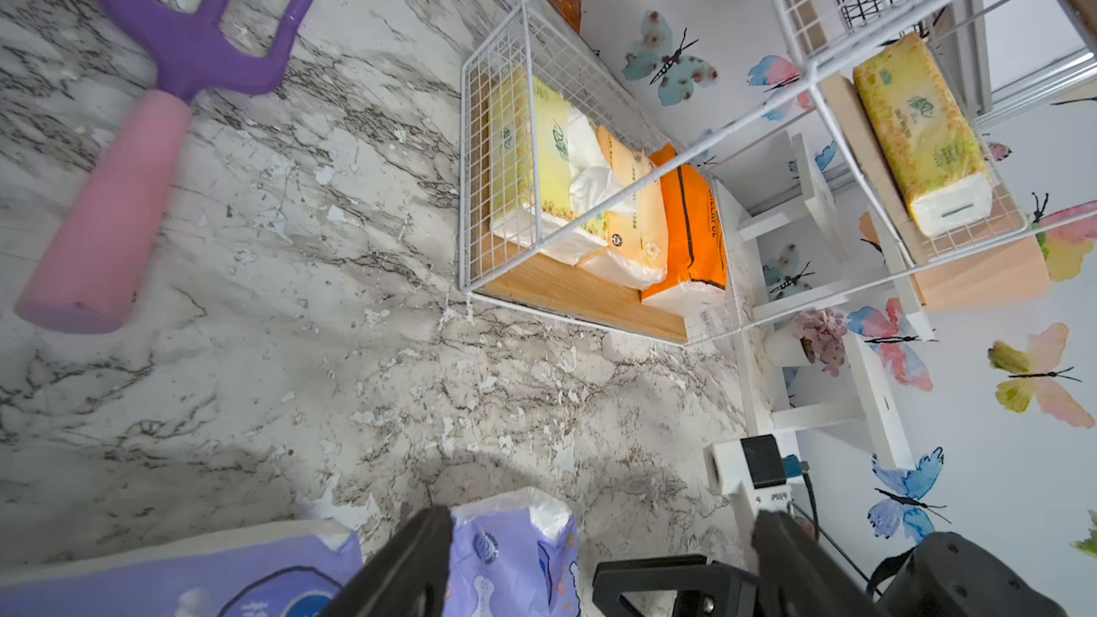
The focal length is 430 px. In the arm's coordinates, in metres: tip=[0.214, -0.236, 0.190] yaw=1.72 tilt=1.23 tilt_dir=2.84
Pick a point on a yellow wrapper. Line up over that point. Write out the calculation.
Yellow wrapper: pixel (930, 144)
Spot straight below the gripper: (344, 546)
Error right in the image ≈ 0.231 m
Error up in the image ≈ 0.232 m
Image right, in the arm's axes = (cos(yaw), sin(yaw)) = (cos(1.72), sin(1.72)) = (-0.149, 0.989)
Image up, in the arm's axes = (-sin(yaw), cos(yaw)) = (-0.989, -0.149)
Move = error right * image right + error up * image up = 0.231 * (-0.149, 0.989) + 0.232 * (-0.989, -0.149) = (-0.264, 0.194) m
Target = tip + move = (0.214, -0.236) + (-0.264, 0.194) = (-0.050, -0.042) m
Length of the move = sqrt((-0.264)^2 + 0.194^2) = 0.328 m
Lined up before the move (within 0.02 m)? 0.328 >= 0.02, so no
